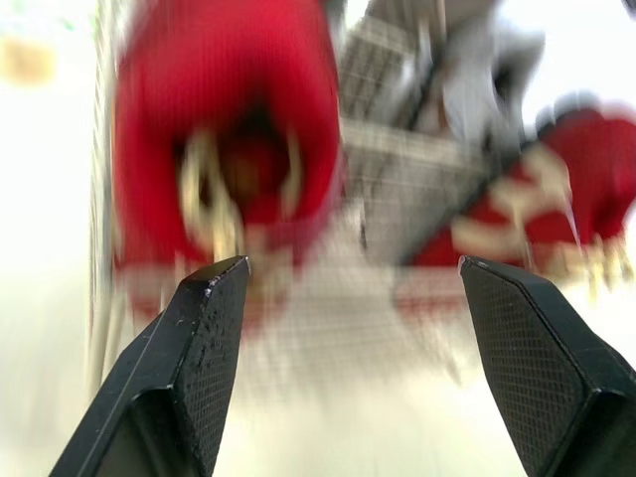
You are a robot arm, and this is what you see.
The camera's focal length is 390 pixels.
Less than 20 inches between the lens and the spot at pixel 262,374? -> yes
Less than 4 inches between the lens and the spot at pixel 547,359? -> yes
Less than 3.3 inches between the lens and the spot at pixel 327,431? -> no
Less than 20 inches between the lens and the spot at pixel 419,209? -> yes
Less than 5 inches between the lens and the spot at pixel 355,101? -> no
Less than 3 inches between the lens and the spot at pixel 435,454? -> no
